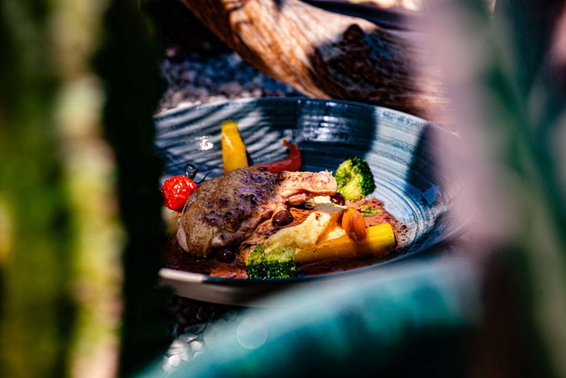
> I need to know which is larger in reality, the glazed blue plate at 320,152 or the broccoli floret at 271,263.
glazed blue plate
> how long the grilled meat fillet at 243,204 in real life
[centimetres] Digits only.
13.5
